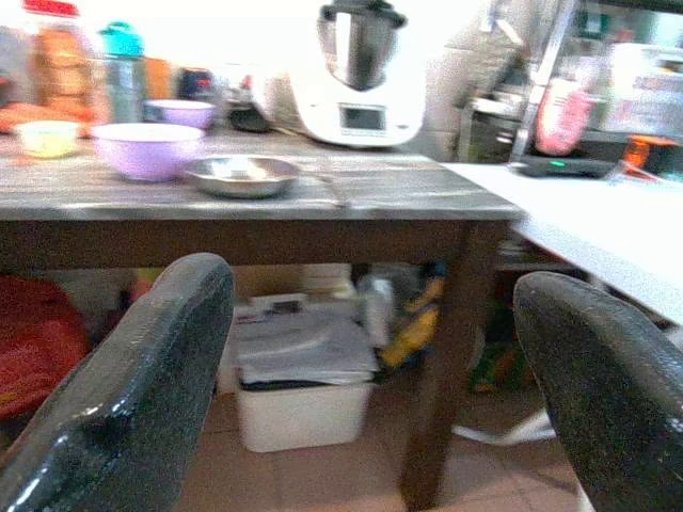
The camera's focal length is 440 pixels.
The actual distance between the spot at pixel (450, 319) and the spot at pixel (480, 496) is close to 49.9cm.
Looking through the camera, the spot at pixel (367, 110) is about 90.6cm away.
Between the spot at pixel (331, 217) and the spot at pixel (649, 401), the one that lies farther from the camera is the spot at pixel (331, 217).
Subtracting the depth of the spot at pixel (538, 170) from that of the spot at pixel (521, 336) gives -72.9cm.
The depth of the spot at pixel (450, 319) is 70.8cm.
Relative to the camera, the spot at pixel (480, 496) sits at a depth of 94.6cm.
